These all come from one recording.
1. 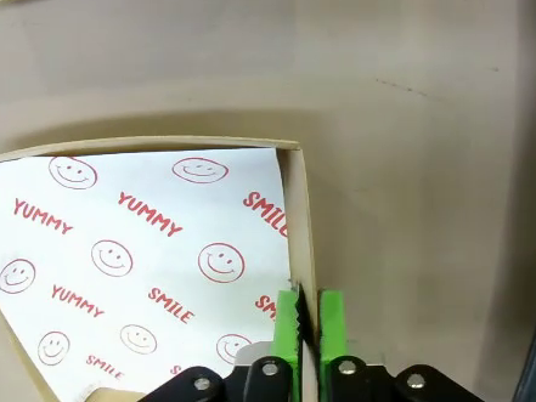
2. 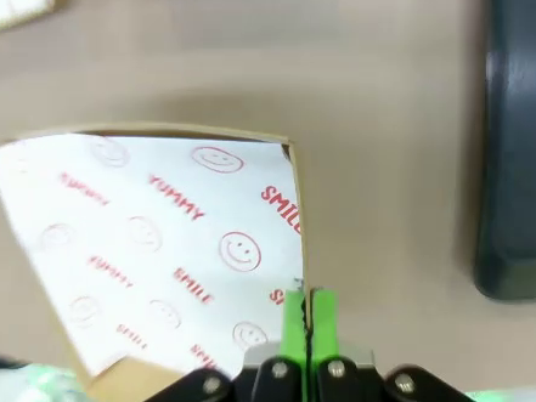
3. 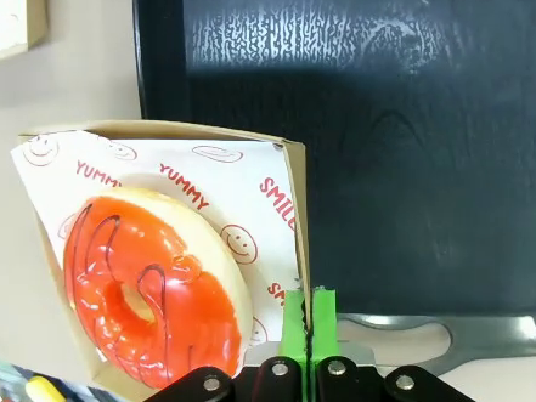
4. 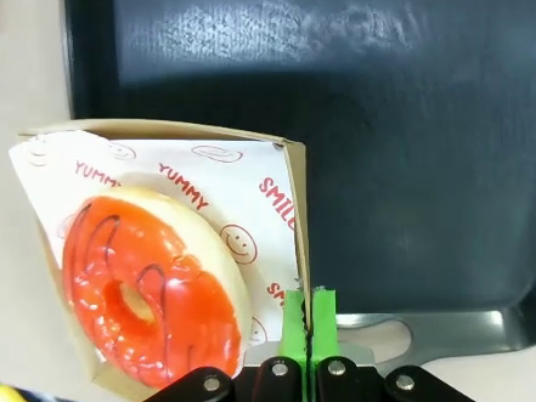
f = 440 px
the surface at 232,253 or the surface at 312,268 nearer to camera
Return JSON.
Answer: {"estimate": "surface at 232,253"}
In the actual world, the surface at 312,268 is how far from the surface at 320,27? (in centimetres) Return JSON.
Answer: {"estimate_cm": 13.7}
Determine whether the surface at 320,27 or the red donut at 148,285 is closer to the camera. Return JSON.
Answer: {"estimate": "red donut at 148,285"}
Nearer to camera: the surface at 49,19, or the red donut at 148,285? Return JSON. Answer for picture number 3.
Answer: {"estimate": "red donut at 148,285"}
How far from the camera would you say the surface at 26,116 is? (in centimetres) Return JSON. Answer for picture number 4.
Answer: {"estimate_cm": 24.4}
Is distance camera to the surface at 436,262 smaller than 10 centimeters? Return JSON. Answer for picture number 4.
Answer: {"estimate": false}
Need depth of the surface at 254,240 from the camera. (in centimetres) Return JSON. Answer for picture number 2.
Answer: {"estimate_cm": 15.3}
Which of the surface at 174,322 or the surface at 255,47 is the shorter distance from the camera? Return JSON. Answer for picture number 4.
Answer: {"estimate": "surface at 174,322"}
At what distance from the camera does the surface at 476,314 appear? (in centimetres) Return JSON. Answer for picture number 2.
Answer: {"estimate_cm": 29.3}
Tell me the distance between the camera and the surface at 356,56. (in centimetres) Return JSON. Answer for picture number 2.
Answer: {"estimate_cm": 25.1}
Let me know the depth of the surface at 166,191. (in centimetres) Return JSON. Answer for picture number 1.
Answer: {"estimate_cm": 14.4}
